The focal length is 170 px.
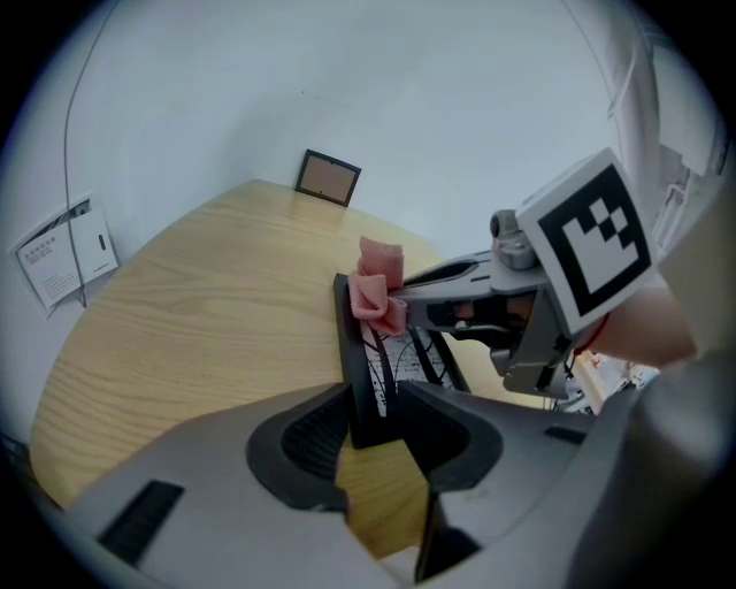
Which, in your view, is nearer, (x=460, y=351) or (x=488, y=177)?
(x=460, y=351)

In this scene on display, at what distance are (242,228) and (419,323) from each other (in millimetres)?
243

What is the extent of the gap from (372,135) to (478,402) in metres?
0.538

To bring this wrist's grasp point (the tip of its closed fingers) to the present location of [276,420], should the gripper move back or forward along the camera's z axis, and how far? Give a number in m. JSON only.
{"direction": "back", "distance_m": 0.062}

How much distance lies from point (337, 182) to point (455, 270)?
1.352 ft

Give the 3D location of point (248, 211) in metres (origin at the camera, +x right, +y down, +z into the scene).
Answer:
(-0.193, -0.135, 0.231)

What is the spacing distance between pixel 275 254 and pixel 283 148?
0.366m

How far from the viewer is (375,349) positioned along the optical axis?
0.135 metres

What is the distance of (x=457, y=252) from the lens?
0.652 metres

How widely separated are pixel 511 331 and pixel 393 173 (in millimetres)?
498

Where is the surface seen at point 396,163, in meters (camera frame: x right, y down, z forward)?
(0.074, -0.361, 0.408)

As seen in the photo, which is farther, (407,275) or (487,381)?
(407,275)

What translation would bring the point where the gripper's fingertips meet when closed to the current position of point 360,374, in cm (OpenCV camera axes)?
(-1.4, 0.6, 1.2)

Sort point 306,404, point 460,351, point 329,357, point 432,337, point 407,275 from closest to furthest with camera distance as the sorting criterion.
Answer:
1. point 306,404
2. point 329,357
3. point 432,337
4. point 460,351
5. point 407,275

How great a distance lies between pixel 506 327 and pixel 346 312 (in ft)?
0.398

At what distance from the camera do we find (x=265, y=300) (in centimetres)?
13.6

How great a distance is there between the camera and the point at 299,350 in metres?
0.119

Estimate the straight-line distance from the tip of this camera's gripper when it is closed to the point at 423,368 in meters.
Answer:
0.048

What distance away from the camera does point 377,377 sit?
12.6 centimetres

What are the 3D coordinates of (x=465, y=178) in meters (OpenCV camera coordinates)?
(0.309, -0.375, 0.457)

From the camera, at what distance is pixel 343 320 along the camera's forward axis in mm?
145

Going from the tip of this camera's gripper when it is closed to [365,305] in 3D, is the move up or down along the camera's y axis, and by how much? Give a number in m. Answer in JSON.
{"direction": "up", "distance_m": 0.045}

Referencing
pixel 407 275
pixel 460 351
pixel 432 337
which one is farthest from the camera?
pixel 407 275

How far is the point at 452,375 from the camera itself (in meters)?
0.143

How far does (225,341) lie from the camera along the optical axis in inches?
3.83

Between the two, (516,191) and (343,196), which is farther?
(516,191)

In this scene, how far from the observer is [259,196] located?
0.287 metres
